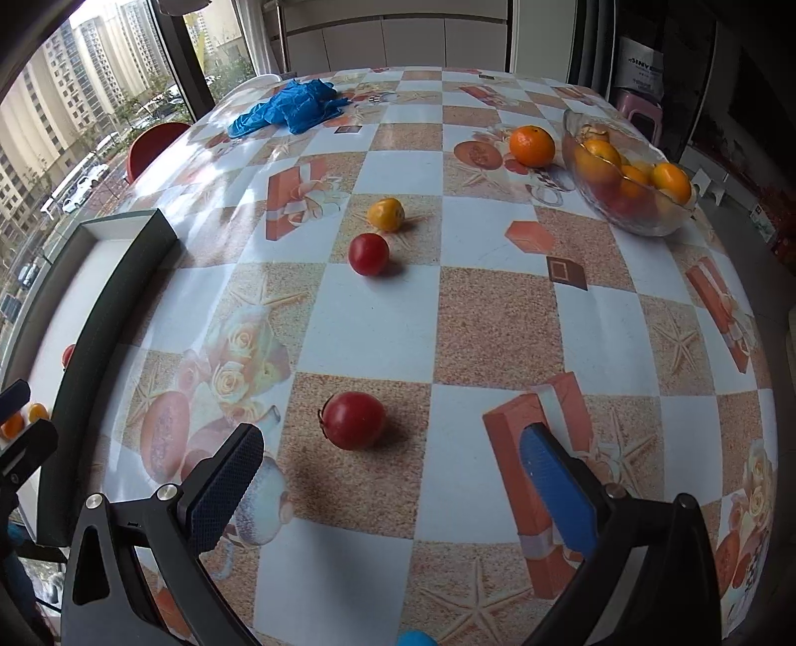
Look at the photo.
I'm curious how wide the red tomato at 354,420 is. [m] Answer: About 0.026 meters across.
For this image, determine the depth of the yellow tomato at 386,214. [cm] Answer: That's 16.4 centimeters.
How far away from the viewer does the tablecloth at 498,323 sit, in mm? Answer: Approximately 141 millimeters.
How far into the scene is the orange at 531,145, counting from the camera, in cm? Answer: I'd say 18.4 centimeters.
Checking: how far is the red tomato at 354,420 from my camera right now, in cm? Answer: 10.7 centimeters or so.
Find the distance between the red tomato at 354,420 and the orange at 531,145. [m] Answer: About 0.231 meters, straight-line.
